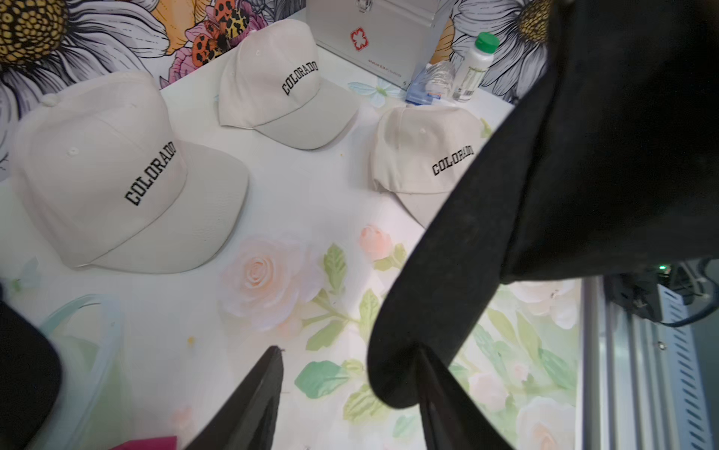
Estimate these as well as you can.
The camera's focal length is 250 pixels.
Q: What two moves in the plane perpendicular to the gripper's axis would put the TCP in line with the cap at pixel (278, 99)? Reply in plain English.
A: In the gripper's frame, pointing the fingers straight at the cap at pixel (278, 99) calls for a shift of 4.6in to the left and 2.5in up.
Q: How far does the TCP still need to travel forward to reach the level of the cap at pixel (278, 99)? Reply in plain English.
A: The axial distance from the jaws to the cap at pixel (278, 99) is 14.9in.
